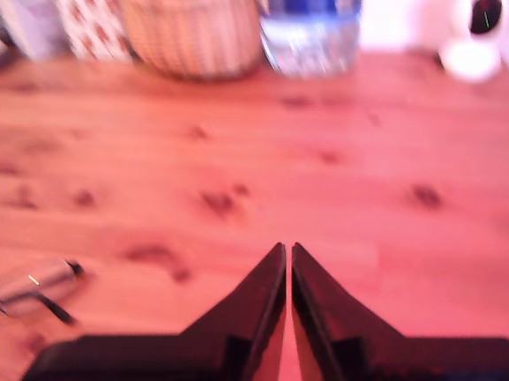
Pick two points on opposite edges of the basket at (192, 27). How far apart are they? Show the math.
Real size ≈ 19.7 cm
Edge pixels: (123, 18), (258, 18)
Size in the image = 258 - 123 = 135 px
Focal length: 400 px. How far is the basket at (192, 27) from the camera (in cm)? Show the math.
Depth = focal length · real size / size in the image = 400 · 19.7 / 135 = 58.4 cm
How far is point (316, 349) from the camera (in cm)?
8.6
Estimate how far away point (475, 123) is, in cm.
48.4
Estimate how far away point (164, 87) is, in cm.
58.9
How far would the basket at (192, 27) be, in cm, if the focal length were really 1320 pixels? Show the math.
Depth = focal length · real size / size in the image = 1320 · 19.7 / 135 = 192.6 cm
